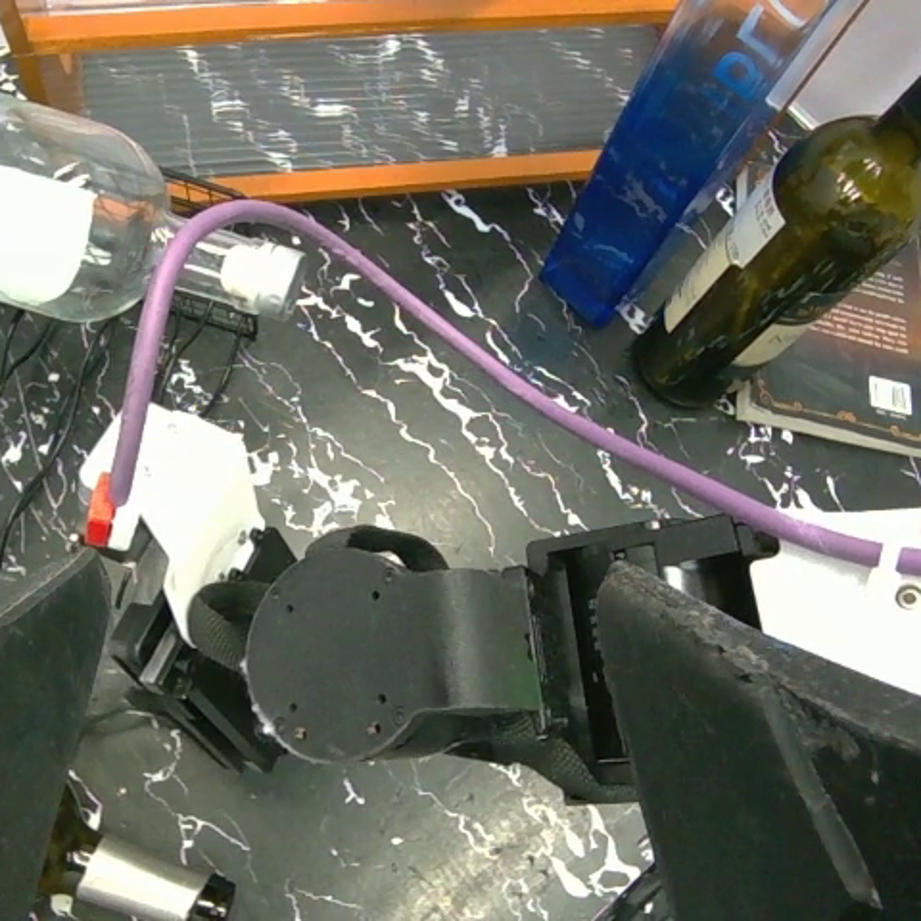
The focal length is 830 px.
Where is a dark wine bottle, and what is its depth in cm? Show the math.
Position in the image: (839, 206)
Endpoints: (809, 135), (906, 243)
Span in pixels = √((906 − 809)² + (243 − 135)²) = 145 px
True span ≈ 6.9 cm
Depth = focal length × true span ÷ span in pixels = 830 × 6.9 ÷ 145 = 39.5 cm
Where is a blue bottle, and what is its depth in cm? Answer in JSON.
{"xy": [737, 56], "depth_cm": 38.1}
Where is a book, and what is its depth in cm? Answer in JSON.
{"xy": [845, 388], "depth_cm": 56.7}
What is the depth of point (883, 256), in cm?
40.0
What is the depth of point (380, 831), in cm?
45.4
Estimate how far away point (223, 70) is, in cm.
62.7
